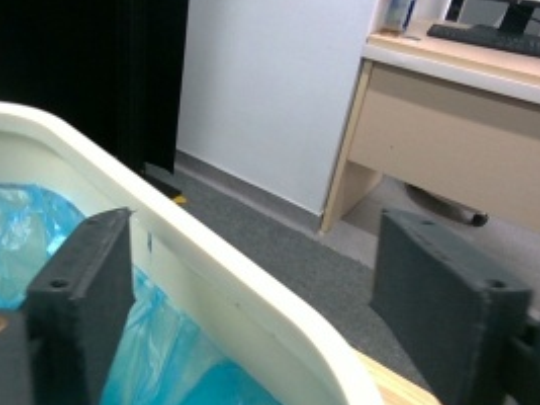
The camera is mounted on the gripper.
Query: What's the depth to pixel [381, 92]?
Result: about 1.4 m
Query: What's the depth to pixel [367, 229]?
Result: about 1.8 m
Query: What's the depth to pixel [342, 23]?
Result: about 1.4 m
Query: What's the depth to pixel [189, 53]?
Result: about 1.7 m
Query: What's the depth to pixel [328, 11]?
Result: about 1.4 m
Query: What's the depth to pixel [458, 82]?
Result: about 1.3 m
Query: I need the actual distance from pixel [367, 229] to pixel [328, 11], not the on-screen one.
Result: about 0.8 m
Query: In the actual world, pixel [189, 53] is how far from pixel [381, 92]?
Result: about 0.8 m
